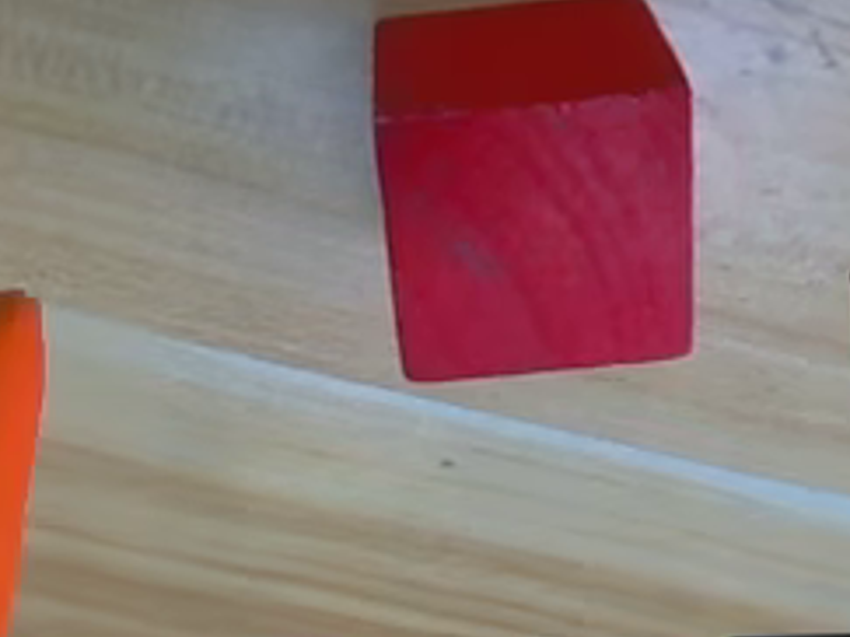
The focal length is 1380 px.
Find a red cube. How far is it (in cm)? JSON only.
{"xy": [529, 117], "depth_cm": 17.1}
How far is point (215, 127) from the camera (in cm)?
21.6
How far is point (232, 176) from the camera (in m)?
0.220
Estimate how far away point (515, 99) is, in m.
0.173
